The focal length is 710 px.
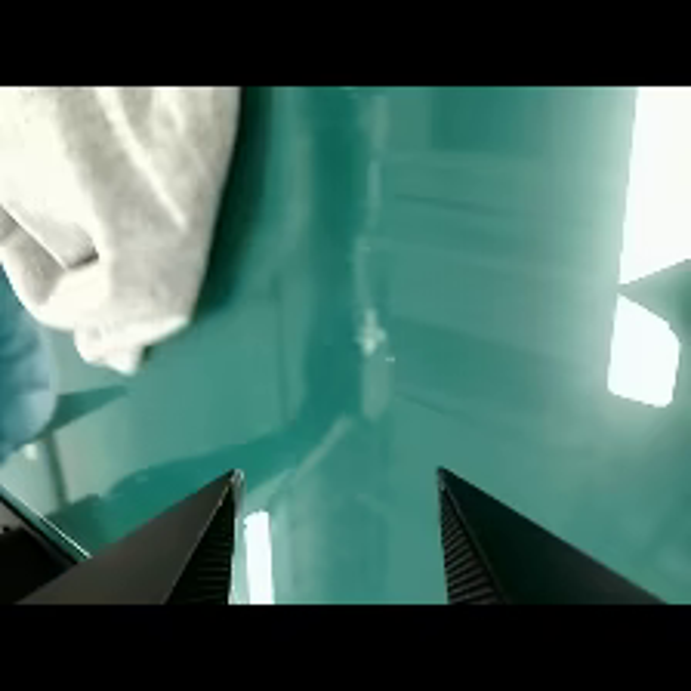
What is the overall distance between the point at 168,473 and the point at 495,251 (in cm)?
24.1

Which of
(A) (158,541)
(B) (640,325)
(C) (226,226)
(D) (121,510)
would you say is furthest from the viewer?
(D) (121,510)

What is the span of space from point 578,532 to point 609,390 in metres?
0.048

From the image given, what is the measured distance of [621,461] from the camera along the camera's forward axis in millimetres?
197

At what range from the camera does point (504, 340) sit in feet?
0.695

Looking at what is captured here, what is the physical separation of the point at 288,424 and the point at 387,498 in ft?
0.179

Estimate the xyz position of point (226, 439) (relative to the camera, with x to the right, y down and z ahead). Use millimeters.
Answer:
(-35, 26, 335)

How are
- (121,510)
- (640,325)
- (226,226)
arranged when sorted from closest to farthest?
(640,325)
(226,226)
(121,510)

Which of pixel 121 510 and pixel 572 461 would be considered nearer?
pixel 572 461

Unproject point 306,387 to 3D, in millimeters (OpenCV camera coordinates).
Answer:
(3, 1, 282)

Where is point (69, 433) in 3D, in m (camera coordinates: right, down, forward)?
(-0.153, 0.033, 0.469)

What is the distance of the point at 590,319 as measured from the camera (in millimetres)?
191

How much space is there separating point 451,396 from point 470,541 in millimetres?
103

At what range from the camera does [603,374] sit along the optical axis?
0.635ft

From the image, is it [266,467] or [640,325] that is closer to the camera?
[640,325]

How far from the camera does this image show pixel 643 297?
18.0 centimetres

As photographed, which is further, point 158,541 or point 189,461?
point 189,461

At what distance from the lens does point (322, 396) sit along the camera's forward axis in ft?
0.909

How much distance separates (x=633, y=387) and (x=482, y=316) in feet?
0.156

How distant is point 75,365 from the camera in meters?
0.428

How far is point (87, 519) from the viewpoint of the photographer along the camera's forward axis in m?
0.499

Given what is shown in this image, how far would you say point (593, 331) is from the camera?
0.192 meters

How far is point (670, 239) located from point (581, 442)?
0.062 meters
